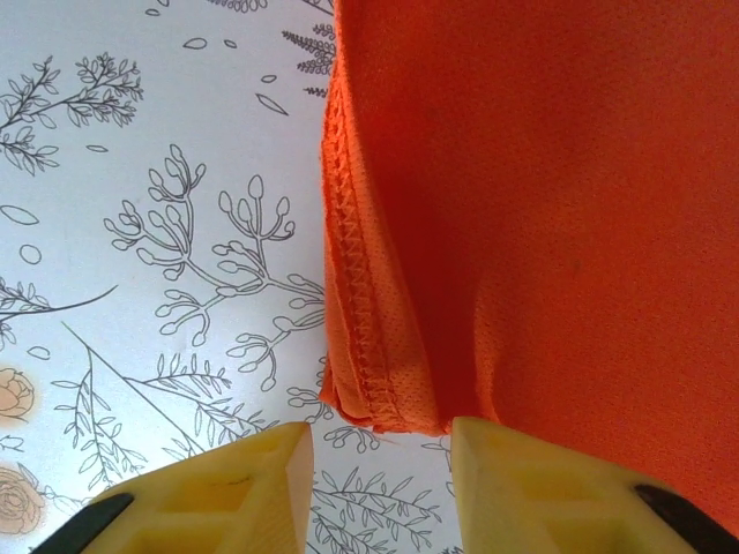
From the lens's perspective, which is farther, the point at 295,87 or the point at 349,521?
the point at 349,521

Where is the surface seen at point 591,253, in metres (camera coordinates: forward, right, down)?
(0.112, 0.055, -0.006)

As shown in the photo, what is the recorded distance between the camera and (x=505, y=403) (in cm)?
12.1

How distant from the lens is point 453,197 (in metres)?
0.11

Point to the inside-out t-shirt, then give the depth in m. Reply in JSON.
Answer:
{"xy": [531, 208], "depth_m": 0.111}

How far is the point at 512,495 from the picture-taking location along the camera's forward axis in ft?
0.20

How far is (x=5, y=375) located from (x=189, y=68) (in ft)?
0.36

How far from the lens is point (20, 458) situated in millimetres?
144

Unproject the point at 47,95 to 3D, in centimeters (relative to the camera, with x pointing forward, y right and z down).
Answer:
(11.8, -8.6, -4.8)

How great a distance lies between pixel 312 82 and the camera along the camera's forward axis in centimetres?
11.2

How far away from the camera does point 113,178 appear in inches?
4.77

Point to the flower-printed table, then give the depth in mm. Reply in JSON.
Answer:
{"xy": [150, 231], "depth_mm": 124}

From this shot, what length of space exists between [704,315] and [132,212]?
6.04 inches

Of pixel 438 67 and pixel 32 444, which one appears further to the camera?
pixel 32 444

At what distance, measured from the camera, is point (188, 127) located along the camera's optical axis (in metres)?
0.12

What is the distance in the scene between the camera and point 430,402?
0.12 metres

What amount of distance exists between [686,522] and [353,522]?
0.343 feet

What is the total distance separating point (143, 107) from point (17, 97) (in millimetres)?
35
